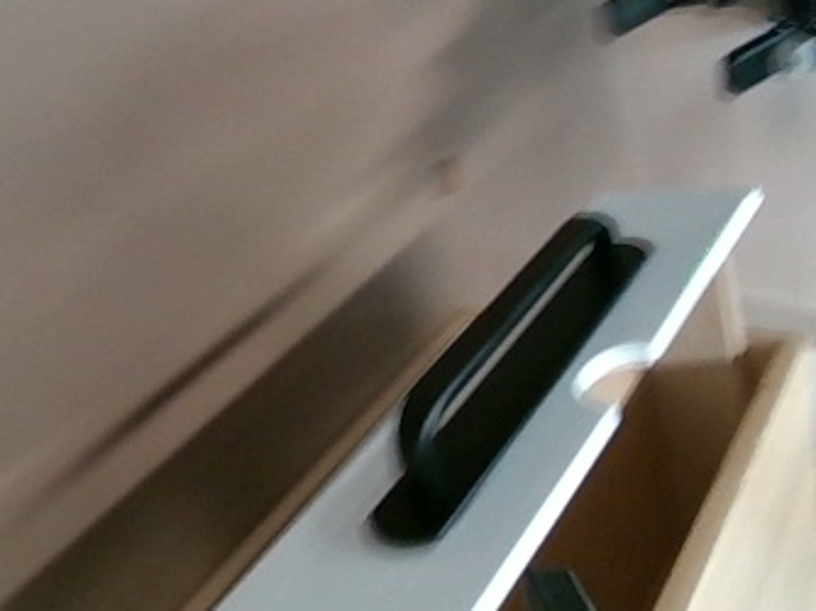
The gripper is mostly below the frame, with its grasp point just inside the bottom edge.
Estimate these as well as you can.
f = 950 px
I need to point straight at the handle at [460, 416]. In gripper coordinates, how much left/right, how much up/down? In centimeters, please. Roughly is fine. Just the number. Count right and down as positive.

7, 2

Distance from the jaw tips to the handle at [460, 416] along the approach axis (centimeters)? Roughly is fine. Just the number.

18

